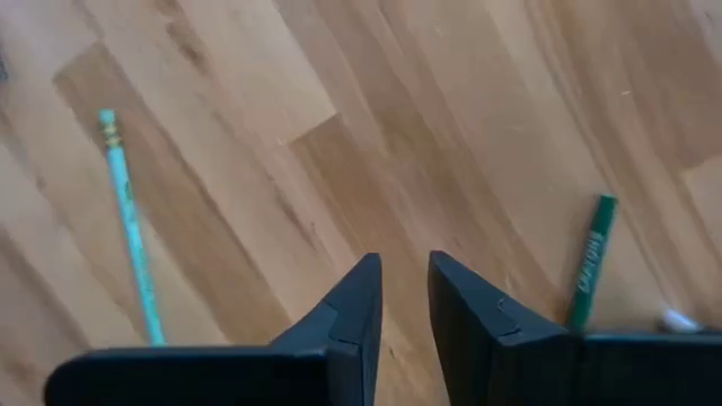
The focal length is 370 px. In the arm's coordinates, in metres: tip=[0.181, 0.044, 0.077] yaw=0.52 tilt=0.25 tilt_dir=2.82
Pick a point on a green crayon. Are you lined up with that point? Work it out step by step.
Green crayon: pixel (588, 262)
Spot straight below the gripper: (415, 210)
Error right in the image ≈ 0.091 m
Error up in the image ≈ -0.026 m
Image right, in the arm's axes = (cos(yaw), sin(yaw)) = (cos(0.52), sin(0.52)) = (0.868, 0.497)
Image up, in the arm's axes = (-sin(yaw), cos(yaw)) = (-0.497, 0.868)
Move = error right × image right + error up × image up = 0.091 × (0.868, 0.497) + (-0.026) × (-0.497, 0.868) = (0.092, 0.023) m
Goal = tip + move = (0.181, 0.044) + (0.092, 0.023) = (0.273, 0.067) m
Distance to move = √(0.092² + 0.023²) = 0.095 m
Lined up (within 0.02 m)? 0.095 ≥ 0.02, so no
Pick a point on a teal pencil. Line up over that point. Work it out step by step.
Teal pencil: pixel (133, 230)
Spot straight below the gripper: (415, 210)
Error right in the image ≈ -0.168 m
Error up in the image ≈ -0.017 m
Image right, in the arm's axes = (cos(yaw), sin(yaw)) = (cos(0.52), sin(0.52)) = (0.868, 0.497)
Image up, in the arm's axes = (-sin(yaw), cos(yaw)) = (-0.497, 0.868)
Move = error right × image right + error up × image up = -0.168 × (0.868, 0.497) + (-0.017) × (-0.497, 0.868) = (-0.137, -0.098) m
Goal = tip + move = (0.181, 0.044) + (-0.137, -0.098) = (0.044, -0.054) m
Distance to move = √((-0.137)² + (-0.098)²) = 0.168 m
Lined up before the move (within 0.02 m)? 0.168 ≥ 0.02, so no
